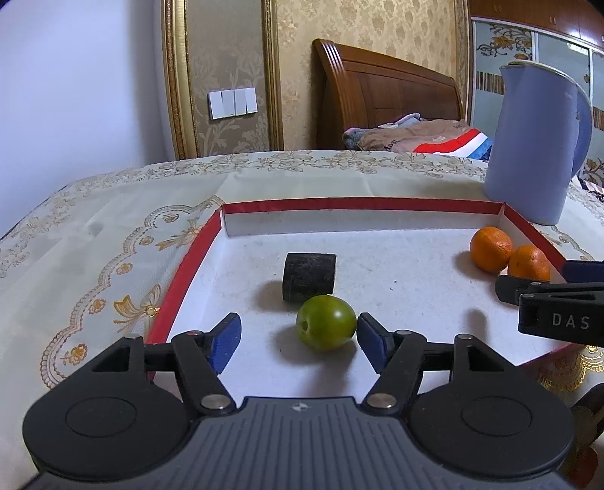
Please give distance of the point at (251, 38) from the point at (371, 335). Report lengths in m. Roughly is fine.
Approximately 0.99 m.
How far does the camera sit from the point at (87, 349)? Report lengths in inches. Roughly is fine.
Depth: 6 in.
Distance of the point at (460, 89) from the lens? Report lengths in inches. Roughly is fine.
About 84 in from the camera.
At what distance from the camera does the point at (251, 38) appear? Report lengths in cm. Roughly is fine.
Depth: 73 cm.
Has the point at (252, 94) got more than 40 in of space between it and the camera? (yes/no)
No
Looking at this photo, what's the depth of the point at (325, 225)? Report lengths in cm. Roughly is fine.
Looks like 27 cm.
